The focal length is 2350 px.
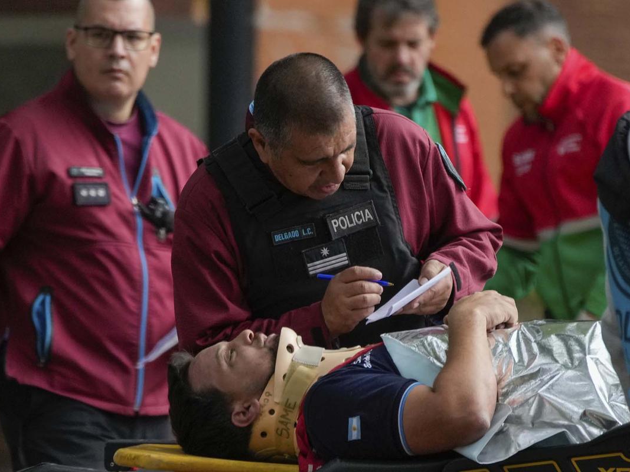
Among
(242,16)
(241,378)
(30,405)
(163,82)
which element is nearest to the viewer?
(241,378)

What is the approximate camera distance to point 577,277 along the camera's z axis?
11.5 m

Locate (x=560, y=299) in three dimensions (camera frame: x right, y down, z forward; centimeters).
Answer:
(122, 32, 1173)

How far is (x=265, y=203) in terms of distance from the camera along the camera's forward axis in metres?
7.38

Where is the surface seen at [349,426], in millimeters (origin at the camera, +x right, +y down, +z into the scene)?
(92, 512, 6312)

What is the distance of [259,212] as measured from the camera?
740cm

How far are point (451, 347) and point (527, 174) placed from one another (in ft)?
18.1

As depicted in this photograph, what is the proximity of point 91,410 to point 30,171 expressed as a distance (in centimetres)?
95

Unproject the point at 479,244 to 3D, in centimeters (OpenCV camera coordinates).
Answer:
(55, 3, 779)

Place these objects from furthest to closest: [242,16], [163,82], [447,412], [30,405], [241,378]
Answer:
1. [163,82]
2. [242,16]
3. [30,405]
4. [241,378]
5. [447,412]

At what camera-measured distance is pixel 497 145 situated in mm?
20100

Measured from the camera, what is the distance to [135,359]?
9333 millimetres

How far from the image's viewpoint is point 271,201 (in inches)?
291

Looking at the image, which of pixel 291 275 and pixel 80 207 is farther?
pixel 80 207

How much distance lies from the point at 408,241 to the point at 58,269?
1954 mm

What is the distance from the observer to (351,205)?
7495mm

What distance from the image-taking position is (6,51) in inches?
634

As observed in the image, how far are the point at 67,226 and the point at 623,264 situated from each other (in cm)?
449

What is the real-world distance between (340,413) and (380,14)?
529 centimetres

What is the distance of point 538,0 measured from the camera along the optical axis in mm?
12258

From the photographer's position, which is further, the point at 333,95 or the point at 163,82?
the point at 163,82

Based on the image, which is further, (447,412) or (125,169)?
(125,169)

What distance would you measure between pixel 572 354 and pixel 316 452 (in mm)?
845
